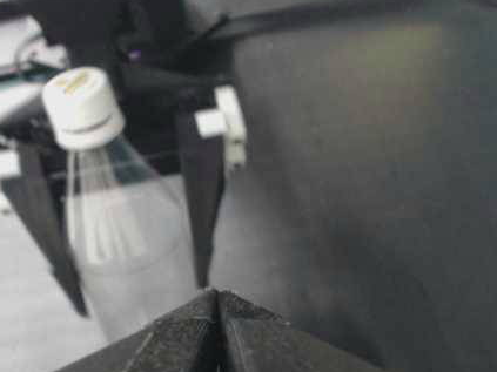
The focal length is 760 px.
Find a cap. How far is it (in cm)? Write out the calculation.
Pixel: (81, 107)
Edges: (50, 120), (114, 98)
Apparent size = sqrt((114 - 50)^2 + (120 - 98)^2) = 68 px
True size ≈ 3.1 cm
Distance = focal length * true size / apparent size = 760 * 3.1 / 68 = 34.6 cm
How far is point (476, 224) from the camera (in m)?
0.53
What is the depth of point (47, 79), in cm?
75.0
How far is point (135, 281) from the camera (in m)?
0.40
